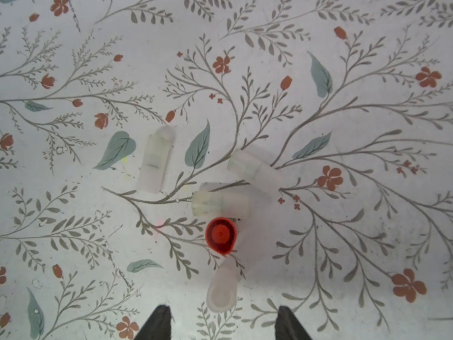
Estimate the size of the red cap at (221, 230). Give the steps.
Physical size: about 1.6 cm
Opposite edges: (216, 250), (225, 218)
Size in the image = sqrt((225 - 216)^2 + (250 - 218)^2) = 33 px
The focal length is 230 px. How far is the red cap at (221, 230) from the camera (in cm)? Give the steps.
Depth = focal length * physical size / size in the image = 230 * 1.6 / 33 = 11.2 cm
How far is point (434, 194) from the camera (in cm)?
14.2
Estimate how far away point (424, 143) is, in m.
0.14
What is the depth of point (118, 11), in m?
0.18
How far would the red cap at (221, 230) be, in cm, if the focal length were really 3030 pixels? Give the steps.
Depth = focal length * physical size / size in the image = 3030 * 1.6 / 33 = 146.9 cm
